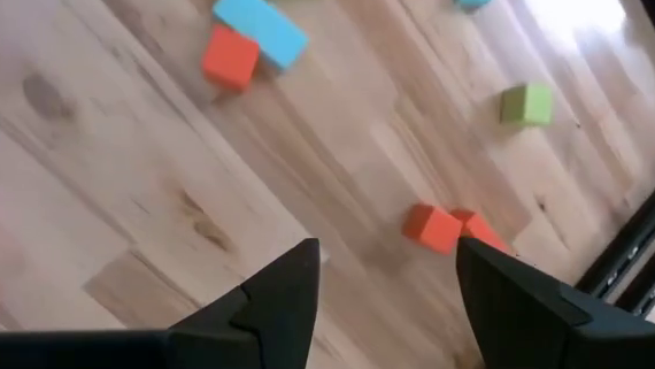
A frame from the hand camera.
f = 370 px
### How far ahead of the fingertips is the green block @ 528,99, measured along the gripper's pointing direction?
22.0 cm

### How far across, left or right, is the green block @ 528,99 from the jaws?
13.1 cm to the right

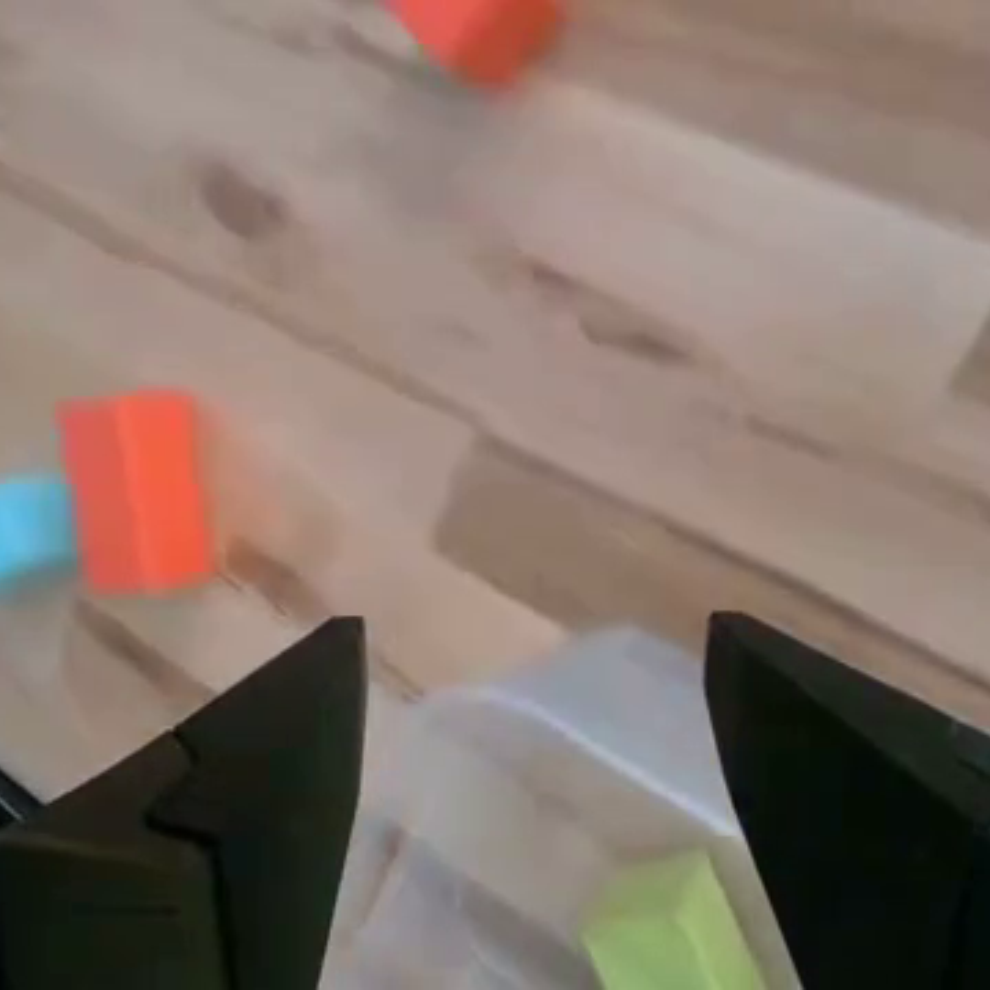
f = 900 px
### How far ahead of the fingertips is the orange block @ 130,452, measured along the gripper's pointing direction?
16.4 cm

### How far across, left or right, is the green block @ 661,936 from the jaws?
3.7 cm to the right

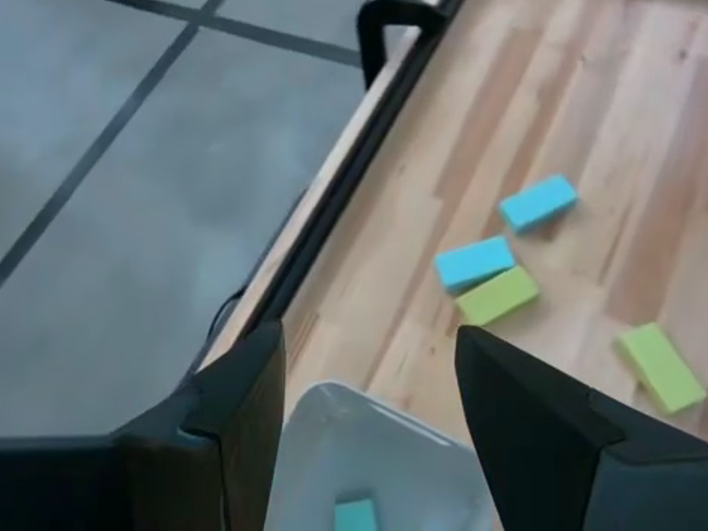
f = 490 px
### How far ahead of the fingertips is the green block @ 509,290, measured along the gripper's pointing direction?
26.6 cm

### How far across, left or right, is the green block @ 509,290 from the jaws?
12.5 cm to the right

